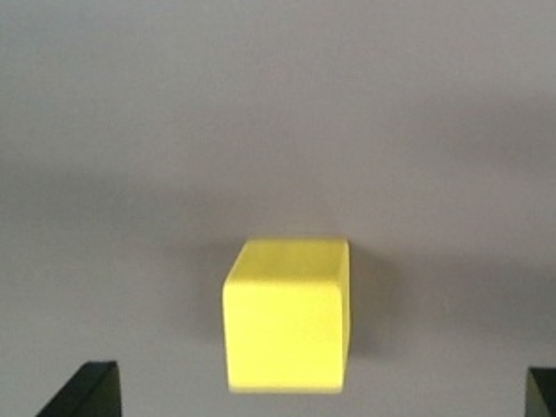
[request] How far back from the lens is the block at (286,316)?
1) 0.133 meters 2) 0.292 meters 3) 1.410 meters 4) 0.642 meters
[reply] 2) 0.292 meters
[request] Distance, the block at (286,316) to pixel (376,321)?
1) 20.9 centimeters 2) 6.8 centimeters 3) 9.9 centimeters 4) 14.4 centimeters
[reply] 2) 6.8 centimeters
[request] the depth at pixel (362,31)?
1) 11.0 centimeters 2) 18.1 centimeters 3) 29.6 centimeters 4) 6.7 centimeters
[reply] 3) 29.6 centimeters
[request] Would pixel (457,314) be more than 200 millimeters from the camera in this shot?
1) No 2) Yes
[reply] 2) Yes
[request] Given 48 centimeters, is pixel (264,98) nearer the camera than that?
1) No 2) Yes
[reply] 2) Yes
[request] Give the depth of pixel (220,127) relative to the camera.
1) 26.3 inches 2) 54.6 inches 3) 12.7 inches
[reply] 3) 12.7 inches
